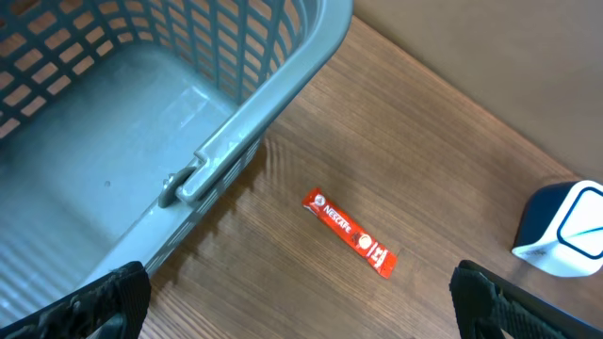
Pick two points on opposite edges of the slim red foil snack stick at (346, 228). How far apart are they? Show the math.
Real size: about 15.5 cm
Edges: (309, 194), (392, 269)
Size in the image = sqrt((392 - 309)^2 + (269 - 194)^2) = 112 px
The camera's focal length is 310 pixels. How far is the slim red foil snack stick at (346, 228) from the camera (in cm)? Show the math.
Depth = focal length * real size / size in the image = 310 * 15.5 / 112 = 42.9 cm
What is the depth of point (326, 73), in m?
0.49
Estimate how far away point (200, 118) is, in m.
0.42
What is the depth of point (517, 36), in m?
0.40
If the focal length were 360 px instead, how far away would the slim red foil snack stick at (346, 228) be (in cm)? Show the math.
Depth = focal length * real size / size in the image = 360 * 15.5 / 112 = 49.8 cm
